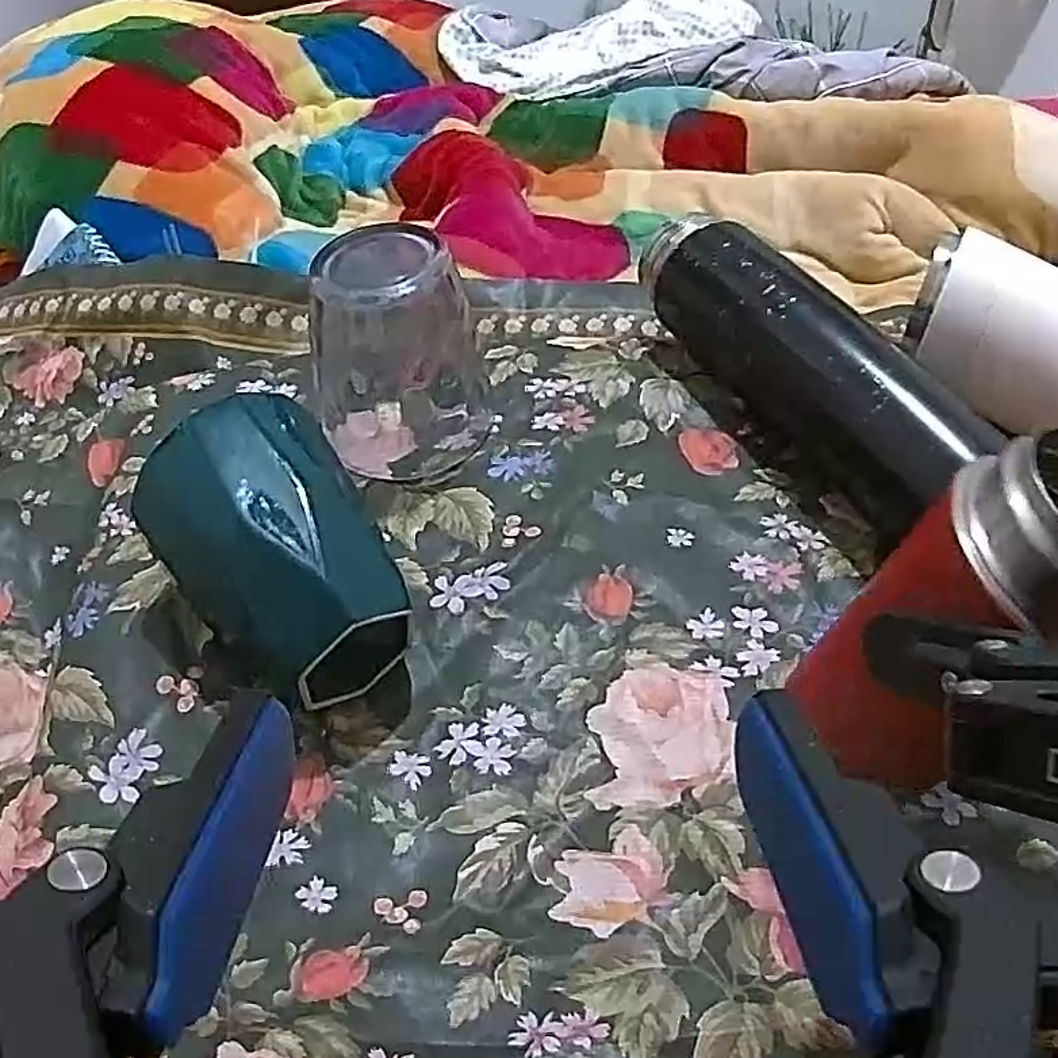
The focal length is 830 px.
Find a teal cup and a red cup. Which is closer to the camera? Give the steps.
Teal cup: pixel (279, 558), depth ≈ 22.9 cm
Red cup: pixel (903, 579), depth ≈ 18.3 cm
Compare the depths: 18.3 < 22.9
Closer to the camera: red cup
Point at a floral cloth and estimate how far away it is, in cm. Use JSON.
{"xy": [516, 747], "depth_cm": 24.8}
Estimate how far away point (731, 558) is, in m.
0.300
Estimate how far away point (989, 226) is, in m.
0.637
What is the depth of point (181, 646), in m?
0.269
